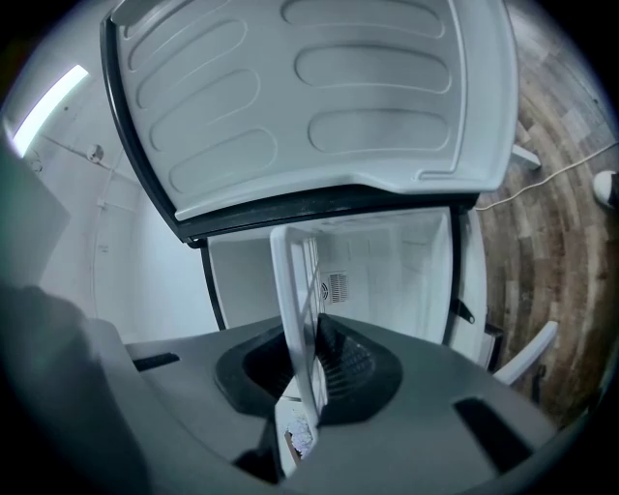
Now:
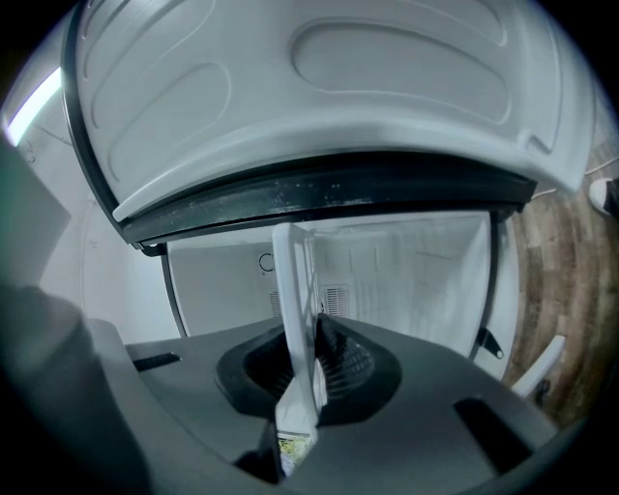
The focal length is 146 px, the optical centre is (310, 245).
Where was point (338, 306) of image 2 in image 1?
[340, 291]
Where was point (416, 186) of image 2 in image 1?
[373, 198]
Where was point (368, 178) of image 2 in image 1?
[347, 197]
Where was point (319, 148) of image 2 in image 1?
[324, 186]
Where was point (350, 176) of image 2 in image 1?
[338, 196]
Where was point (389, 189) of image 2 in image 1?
[358, 201]
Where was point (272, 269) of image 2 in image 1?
hidden
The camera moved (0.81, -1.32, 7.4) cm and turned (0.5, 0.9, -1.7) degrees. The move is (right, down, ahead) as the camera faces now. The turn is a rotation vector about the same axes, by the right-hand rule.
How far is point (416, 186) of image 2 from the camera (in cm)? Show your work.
Match in image 1: (373, 198)
Lens distortion: too large to triangulate
Depth ≈ 6.0 cm
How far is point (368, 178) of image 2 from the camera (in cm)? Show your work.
Match in image 1: (347, 197)
Lens distortion: too large to triangulate
Depth ≈ 6.1 cm
